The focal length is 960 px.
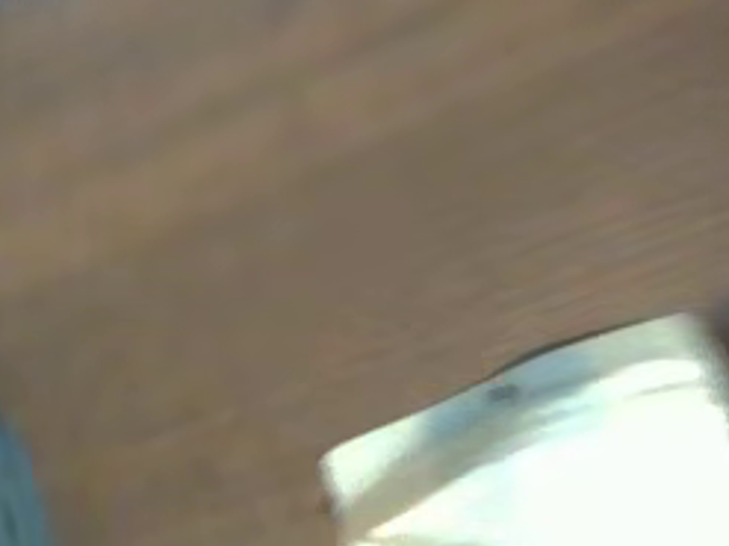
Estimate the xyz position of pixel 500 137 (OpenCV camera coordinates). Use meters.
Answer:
(0.057, -0.057, 0.414)

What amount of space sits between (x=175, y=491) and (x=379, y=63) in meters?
0.207

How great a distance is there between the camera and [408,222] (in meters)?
0.414

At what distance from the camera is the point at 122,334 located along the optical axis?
42.5cm

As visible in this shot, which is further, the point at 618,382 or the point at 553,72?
the point at 553,72

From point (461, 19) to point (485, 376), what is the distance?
0.155 meters

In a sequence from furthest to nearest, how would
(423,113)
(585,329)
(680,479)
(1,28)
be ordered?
(1,28) → (423,113) → (585,329) → (680,479)

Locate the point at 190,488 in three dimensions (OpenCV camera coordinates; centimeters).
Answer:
(-7.6, 9.4, 40.7)

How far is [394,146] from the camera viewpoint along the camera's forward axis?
1.382 feet

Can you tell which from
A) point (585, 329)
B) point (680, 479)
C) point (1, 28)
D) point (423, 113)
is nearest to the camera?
point (680, 479)

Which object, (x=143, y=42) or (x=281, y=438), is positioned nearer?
(x=281, y=438)

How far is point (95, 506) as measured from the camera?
413mm

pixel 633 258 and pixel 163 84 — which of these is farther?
pixel 163 84

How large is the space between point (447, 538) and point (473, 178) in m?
0.152

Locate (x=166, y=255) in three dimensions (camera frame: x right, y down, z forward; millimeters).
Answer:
(-89, -8, 429)

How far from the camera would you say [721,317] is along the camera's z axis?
38.6cm

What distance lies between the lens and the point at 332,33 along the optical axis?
17.13 inches

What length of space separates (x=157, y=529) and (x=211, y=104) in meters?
0.192

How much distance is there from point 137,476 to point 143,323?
68 mm

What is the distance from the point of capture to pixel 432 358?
0.401m

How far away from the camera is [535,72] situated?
16.43 inches

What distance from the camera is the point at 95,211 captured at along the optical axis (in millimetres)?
438

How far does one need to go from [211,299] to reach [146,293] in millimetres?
31
